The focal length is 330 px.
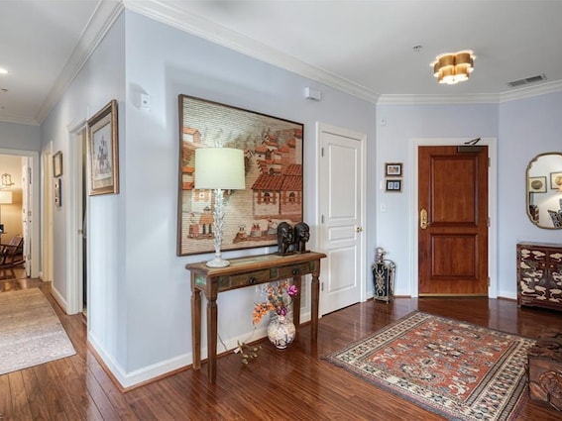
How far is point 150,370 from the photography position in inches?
91.1

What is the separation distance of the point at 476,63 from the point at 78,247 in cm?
466

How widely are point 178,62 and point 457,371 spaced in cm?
304

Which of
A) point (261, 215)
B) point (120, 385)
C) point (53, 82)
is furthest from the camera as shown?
point (53, 82)

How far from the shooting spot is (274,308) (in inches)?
110

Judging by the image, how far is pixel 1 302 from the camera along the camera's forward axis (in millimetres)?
4171

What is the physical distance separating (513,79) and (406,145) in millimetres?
1340

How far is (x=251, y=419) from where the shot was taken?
1890 mm

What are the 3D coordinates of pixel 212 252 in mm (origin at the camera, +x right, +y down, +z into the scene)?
(-548, 334, 2672)

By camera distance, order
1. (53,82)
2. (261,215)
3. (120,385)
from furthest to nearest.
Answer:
(53,82) > (261,215) > (120,385)

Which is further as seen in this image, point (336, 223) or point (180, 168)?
point (336, 223)

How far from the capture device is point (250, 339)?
2.90 metres

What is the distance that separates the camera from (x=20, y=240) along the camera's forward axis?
6.97 meters

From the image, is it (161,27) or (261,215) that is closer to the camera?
(161,27)

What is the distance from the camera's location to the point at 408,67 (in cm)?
345

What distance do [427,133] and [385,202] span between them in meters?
1.08

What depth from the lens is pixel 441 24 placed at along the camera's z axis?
2606 mm

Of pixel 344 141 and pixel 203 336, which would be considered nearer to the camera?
pixel 203 336

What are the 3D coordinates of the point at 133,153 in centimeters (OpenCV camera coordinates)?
(-99, -39, 225)

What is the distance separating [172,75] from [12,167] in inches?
327

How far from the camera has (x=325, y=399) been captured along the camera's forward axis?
6.82 feet

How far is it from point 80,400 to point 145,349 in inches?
17.6

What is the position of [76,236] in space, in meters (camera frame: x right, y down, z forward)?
(-2.24, 0.28, 3.67)
